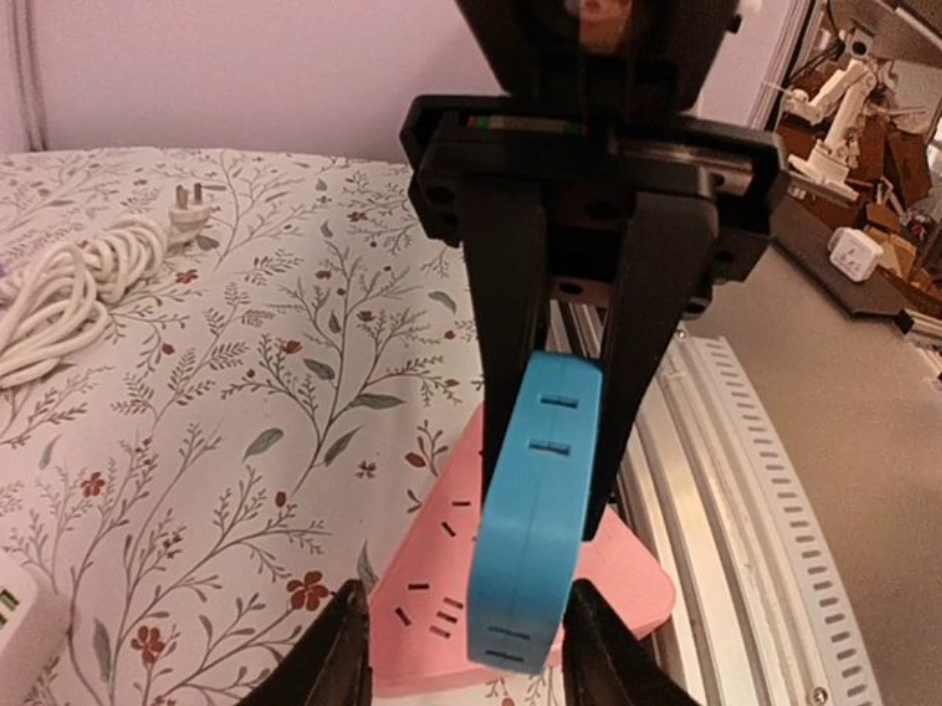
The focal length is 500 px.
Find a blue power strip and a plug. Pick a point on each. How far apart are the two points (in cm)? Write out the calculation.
Blue power strip: pixel (527, 544), depth ≈ 7.3 cm
Plug: pixel (187, 214), depth ≈ 33.1 cm
Gap across the image ≈ 25.5 cm
Depth gap = 33.1 - 7.3 = 25.8 cm
Distance = √(gap across the image² + depth gap²) = √(25.5² + 25.8²) = 36.3 cm
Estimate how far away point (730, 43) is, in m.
0.49
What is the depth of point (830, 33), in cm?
45.7
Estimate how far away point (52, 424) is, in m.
0.21
